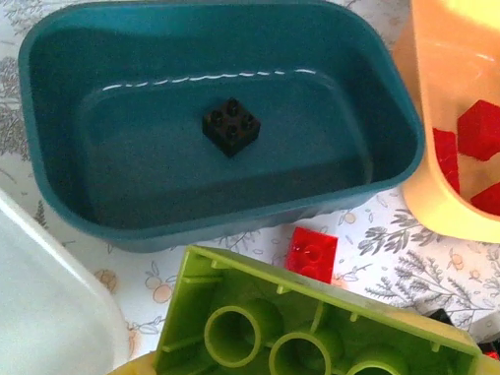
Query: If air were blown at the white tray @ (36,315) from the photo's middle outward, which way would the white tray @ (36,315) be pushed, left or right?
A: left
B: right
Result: A
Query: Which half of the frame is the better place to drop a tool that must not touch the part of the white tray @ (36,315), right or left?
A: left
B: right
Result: B
